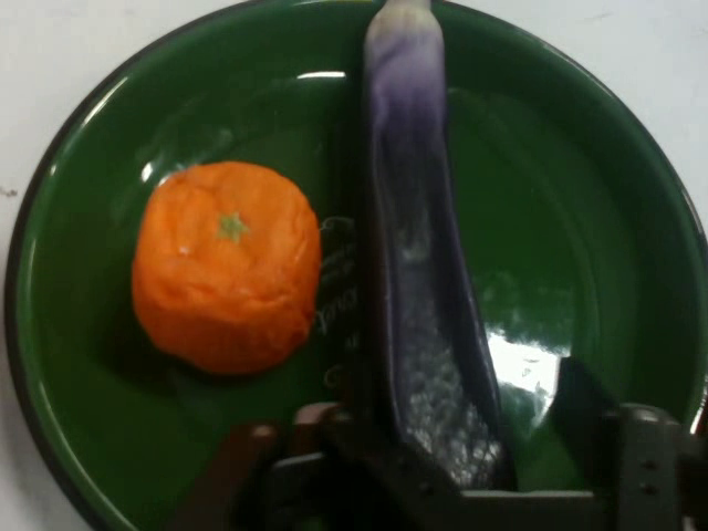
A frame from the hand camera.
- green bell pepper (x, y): No green bell pepper visible
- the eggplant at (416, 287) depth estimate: 19.9 centimetres
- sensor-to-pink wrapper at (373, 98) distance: Not in frame
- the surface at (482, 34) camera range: 25.7 centimetres
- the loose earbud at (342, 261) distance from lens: No loose earbud visible
